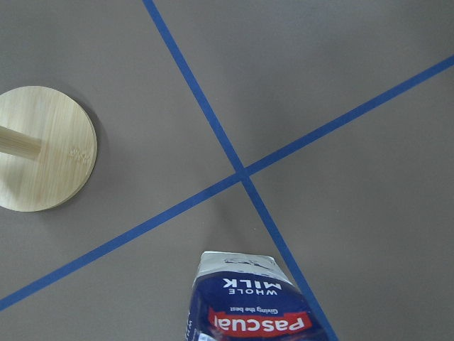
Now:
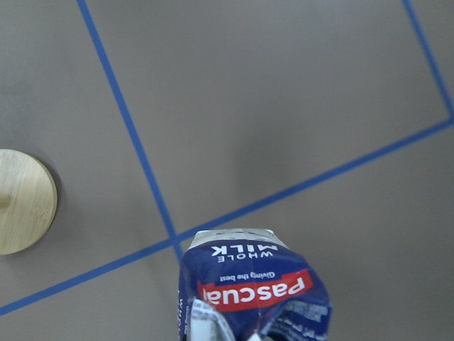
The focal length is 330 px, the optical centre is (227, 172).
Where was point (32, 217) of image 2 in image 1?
[70, 162]
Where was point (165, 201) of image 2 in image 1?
[226, 129]
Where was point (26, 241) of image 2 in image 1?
[66, 191]
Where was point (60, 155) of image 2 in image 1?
[95, 89]
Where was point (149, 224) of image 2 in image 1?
[210, 158]
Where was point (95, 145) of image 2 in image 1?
[135, 73]
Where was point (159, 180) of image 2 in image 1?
[215, 106]
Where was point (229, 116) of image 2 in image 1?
[288, 23]
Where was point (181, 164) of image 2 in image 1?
[240, 84]
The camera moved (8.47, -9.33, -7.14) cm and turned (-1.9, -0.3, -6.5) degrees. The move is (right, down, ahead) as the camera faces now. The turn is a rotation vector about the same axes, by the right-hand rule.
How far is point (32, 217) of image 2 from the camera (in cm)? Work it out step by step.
Same point in image 1: (70, 162)
Lens distortion: small
With the camera's turn undone = (70, 162) rotated by (1.9, 0.3, 6.5) degrees = (74, 133)
Parallax in y = 133 - 217 = -84 px
Pixels from centre = 133 - 172 = -39 px
Depth = (focal length × move down - pixels from centre × move ahead) / parallax = (330 × (-9.33) - (-39) × (-7.14)) / (-84) = (-3078.9 - 278.46) / (-84) = -3357.36 / (-84) = 40.0 cm
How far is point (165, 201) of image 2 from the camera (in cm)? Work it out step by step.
Same point in image 1: (226, 129)
Lens distortion: small
With the camera's turn undone = (226, 129) rotated by (1.9, 0.3, 6.5) degrees = (233, 118)
Parallax in y = 118 - 201 = -83 px
Pixels from centre = 118 - 172 = -54 px
Depth = (focal length × move down - pixels from centre × move ahead) / parallax = (330 × (-9.33) - (-54) × (-7.14)) / (-83) = (-3078.9 - 385.56) / (-83) = -3464.46 / (-83) = 41.7 cm
